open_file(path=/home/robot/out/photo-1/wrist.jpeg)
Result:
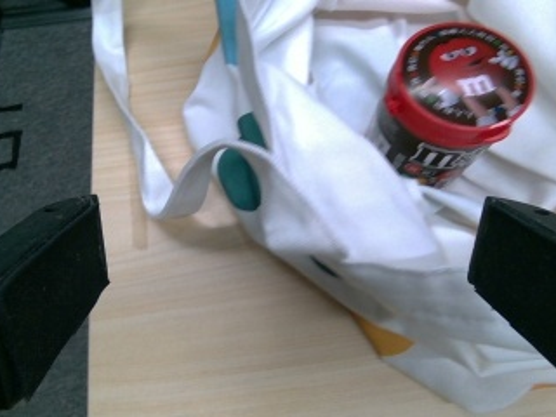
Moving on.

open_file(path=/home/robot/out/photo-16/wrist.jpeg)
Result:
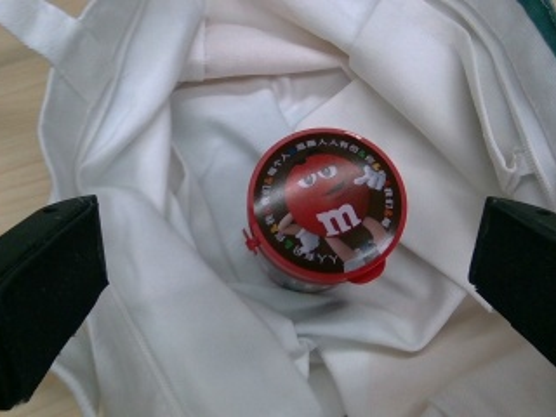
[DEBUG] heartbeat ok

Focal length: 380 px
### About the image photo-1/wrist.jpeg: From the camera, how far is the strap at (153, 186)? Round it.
roughly 24 cm

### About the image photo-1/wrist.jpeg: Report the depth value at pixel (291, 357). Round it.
roughly 21 cm

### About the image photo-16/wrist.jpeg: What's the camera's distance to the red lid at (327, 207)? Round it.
roughly 15 cm

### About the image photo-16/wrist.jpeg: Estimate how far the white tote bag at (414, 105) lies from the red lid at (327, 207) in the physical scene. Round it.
roughly 10 cm

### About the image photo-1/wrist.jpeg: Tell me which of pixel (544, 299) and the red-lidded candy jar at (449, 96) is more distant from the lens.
the red-lidded candy jar at (449, 96)

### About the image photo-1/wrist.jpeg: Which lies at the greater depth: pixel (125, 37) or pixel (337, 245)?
pixel (125, 37)

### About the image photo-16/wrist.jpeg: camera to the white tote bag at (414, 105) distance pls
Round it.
roughly 22 cm

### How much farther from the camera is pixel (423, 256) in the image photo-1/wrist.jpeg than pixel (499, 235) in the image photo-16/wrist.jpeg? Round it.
8 cm

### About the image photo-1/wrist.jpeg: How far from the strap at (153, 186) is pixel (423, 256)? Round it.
roughly 16 cm

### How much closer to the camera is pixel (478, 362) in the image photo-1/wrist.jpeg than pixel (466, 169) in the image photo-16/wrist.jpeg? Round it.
4 cm

